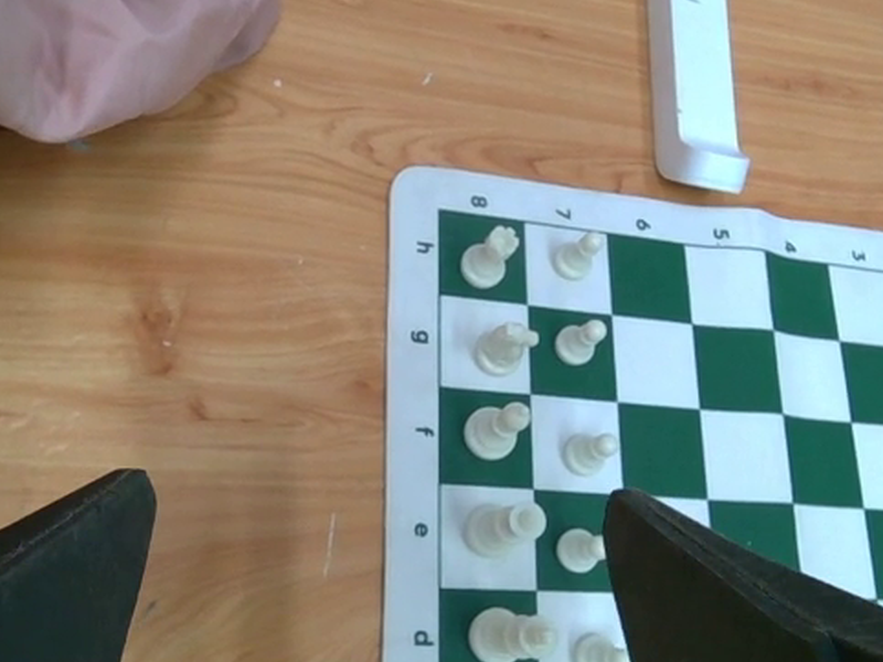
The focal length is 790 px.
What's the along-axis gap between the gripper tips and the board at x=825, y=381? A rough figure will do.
15 cm.

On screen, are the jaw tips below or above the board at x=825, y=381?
Below.

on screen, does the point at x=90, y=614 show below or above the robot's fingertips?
Below.

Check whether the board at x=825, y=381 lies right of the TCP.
Yes.

